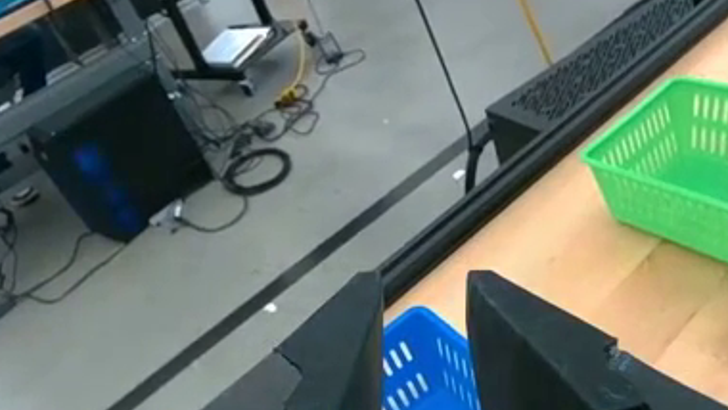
**Is the surface at [637, 386] in excess of 0.05m from the lens? Return JSON.**
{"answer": true}

**Let me know the depth of the surface at [129, 39]. Measure in meters. Roughly is fine. Return JSON.**
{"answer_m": 2.4}

**Is the surface at [307, 294] farther from the camera than the surface at [391, 71], or is it the other way around? Return JSON.**
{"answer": "surface at [391, 71]"}

**What distance separates the surface at [129, 39] from the surface at [391, 71]? Measure in meters. Roughly is fine. Return JSON.**
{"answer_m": 1.1}

